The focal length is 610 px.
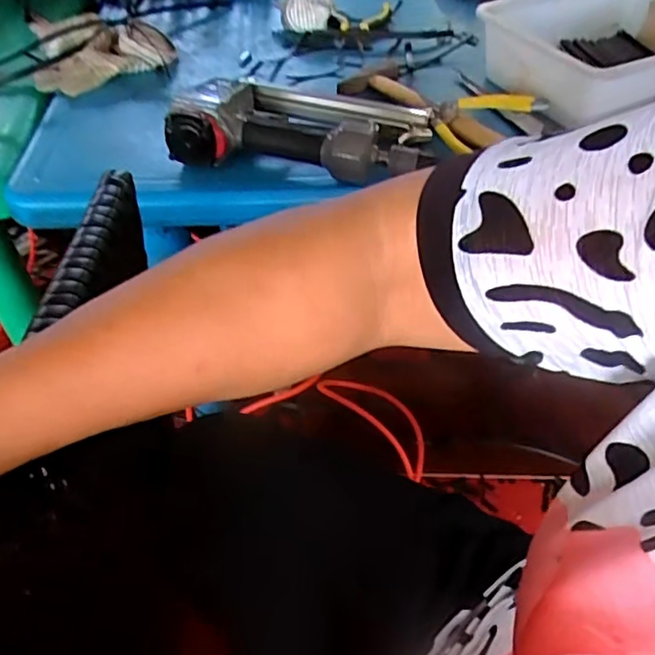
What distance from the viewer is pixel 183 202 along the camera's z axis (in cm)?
57.9

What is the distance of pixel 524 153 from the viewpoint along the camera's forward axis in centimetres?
22.5

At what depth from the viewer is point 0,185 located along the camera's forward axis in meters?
0.604

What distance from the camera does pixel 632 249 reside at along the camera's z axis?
0.188m

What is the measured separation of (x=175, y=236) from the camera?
2.006 ft

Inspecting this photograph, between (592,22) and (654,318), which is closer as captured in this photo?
(654,318)

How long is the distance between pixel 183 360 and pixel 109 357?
0.027 meters

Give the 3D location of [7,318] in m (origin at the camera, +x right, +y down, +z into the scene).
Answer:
(-0.422, -0.012, 0.801)

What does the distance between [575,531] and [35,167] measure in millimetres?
586

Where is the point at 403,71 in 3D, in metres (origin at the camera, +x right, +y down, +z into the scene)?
(0.093, -0.315, 0.747)

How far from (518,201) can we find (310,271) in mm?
81

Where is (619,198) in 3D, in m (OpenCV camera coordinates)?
(0.091, -0.040, 0.190)

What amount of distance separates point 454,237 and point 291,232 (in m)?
0.066

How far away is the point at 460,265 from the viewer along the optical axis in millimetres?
224

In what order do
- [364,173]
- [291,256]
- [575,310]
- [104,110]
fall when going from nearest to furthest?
[575,310], [291,256], [364,173], [104,110]

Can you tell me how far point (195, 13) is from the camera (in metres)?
0.873

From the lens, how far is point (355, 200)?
26.0 centimetres

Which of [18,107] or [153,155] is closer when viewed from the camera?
[153,155]

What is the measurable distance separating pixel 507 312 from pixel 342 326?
68 millimetres

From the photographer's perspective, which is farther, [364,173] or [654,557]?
[364,173]

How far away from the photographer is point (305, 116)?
64.6 centimetres

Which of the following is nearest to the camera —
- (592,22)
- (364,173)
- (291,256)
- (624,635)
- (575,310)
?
(624,635)

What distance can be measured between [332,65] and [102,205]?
19.38 inches
